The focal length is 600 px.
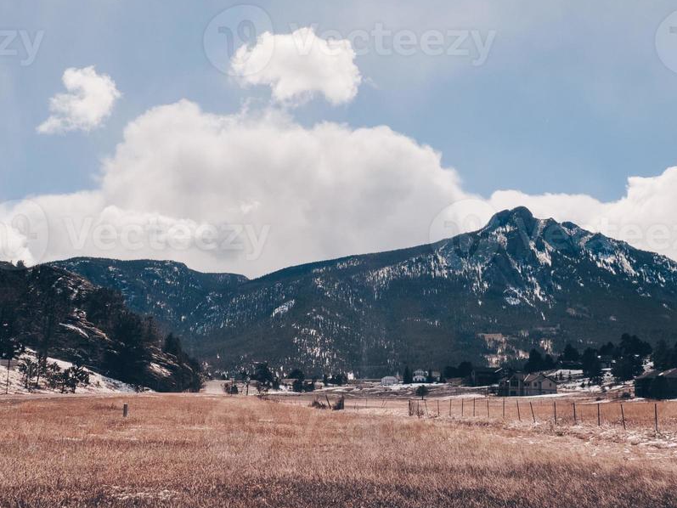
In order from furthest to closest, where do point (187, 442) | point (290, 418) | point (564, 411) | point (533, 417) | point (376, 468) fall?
point (564, 411) > point (533, 417) > point (290, 418) > point (187, 442) > point (376, 468)

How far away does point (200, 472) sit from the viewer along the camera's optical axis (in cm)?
1764

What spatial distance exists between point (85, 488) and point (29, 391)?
232 ft

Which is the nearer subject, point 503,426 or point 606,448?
point 606,448

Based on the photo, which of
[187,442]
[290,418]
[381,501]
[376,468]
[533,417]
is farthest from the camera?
[533,417]

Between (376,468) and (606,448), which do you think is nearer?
(376,468)

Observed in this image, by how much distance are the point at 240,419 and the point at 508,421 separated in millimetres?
23775

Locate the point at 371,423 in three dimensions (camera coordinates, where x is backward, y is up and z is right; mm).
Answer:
(-43635, -12347, 2266)

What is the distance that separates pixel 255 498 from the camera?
47.8 feet

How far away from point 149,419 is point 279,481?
2481cm

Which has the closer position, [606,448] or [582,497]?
[582,497]

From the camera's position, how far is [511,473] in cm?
1951

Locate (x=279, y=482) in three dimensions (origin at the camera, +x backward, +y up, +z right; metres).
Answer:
(-16.69, -6.44, -1.68)

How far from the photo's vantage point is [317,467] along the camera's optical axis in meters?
19.6

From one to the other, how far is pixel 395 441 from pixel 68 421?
18.0 m

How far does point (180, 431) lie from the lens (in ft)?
102

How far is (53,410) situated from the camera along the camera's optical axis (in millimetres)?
41138

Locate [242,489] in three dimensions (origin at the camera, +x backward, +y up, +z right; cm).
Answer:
(-1546, -617, -254)

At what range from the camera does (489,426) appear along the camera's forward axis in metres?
46.9

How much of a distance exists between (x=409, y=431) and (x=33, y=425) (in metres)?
21.0

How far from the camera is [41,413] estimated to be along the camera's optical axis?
37.8 m

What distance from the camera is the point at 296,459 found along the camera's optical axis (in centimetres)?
2138

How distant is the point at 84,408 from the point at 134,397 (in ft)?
81.4
